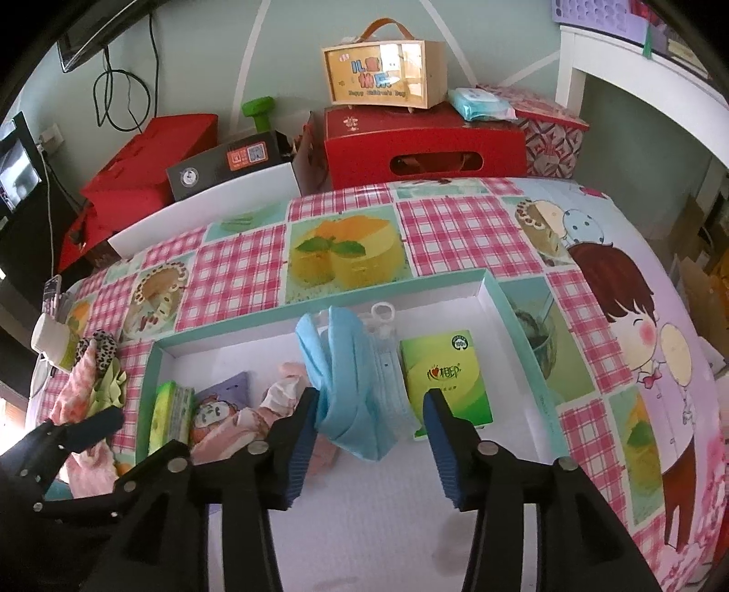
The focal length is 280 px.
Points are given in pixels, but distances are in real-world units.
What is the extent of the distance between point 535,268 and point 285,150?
34.5 centimetres

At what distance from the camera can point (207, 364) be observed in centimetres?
20.8

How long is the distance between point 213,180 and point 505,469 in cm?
43.9

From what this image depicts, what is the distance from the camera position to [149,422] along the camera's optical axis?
163mm

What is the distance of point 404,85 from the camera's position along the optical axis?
335 mm

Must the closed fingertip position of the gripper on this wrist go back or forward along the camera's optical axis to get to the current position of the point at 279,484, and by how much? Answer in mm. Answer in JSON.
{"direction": "back", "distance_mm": 64}

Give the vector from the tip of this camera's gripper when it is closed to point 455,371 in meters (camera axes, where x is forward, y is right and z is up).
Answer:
(0.029, 0.050, 0.007)

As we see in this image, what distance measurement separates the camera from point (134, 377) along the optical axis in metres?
0.214

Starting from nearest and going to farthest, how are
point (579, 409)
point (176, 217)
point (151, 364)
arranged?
point (579, 409)
point (151, 364)
point (176, 217)

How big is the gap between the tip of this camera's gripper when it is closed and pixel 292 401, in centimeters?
5.7

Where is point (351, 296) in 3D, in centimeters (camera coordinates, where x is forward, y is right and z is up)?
(19.7, -1.2, 1.7)

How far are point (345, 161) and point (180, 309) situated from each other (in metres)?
0.293

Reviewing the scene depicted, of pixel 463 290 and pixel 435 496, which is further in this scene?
pixel 463 290

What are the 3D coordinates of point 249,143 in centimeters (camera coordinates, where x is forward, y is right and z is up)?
(30.3, -16.4, 24.5)

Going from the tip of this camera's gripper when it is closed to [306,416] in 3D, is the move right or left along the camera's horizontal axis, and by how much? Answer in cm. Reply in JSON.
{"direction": "left", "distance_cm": 2.4}

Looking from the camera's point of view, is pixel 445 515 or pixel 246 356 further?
pixel 246 356

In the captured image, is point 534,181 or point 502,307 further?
point 534,181

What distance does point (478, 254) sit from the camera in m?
0.240

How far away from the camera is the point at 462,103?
34.1 centimetres

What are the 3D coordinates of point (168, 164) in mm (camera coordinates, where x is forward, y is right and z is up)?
(320, -332, 261)

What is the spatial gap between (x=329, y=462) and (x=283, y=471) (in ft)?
0.327

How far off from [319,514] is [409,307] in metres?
0.161

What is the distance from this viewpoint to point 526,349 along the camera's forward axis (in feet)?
0.521

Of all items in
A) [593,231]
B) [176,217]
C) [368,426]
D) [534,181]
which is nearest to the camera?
[368,426]

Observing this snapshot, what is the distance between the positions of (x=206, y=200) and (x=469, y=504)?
1.461 ft

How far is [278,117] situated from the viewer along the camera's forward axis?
0.481m

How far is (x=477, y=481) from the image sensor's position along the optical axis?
65 mm
